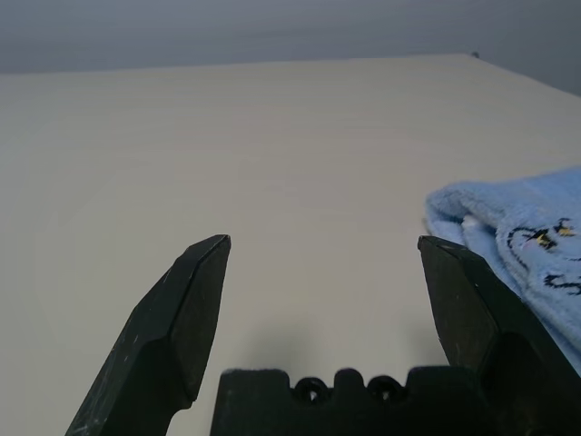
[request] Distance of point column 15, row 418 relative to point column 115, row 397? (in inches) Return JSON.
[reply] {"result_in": 4.9}
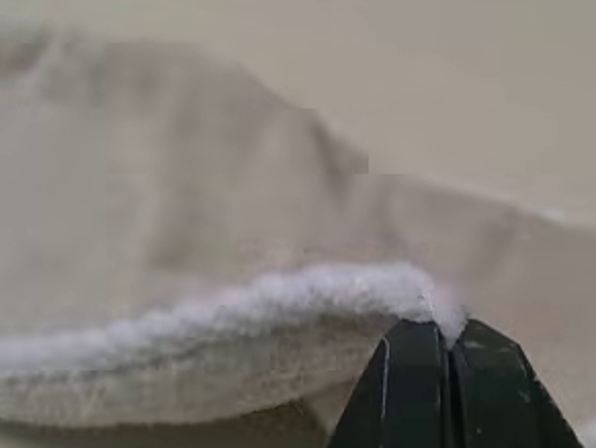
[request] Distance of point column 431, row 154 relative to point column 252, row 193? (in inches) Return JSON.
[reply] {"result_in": 3.8}
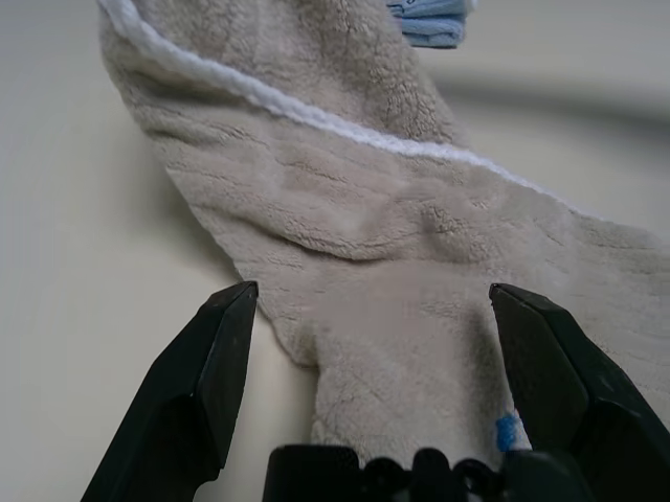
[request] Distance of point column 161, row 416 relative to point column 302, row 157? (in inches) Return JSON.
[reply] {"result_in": 5.1}
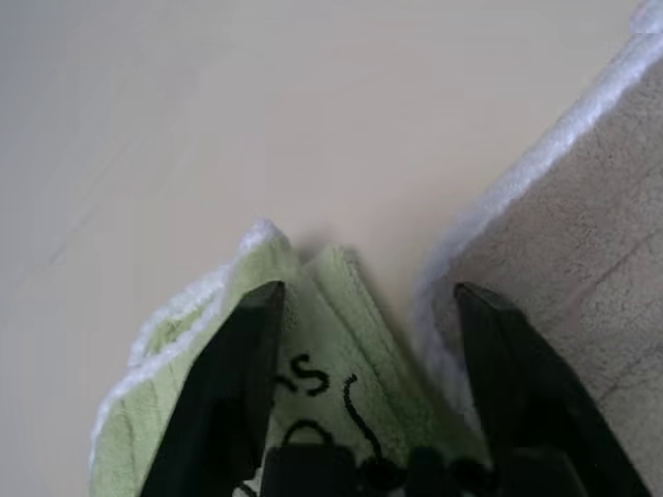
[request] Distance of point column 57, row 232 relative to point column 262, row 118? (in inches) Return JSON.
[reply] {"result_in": 8.2}
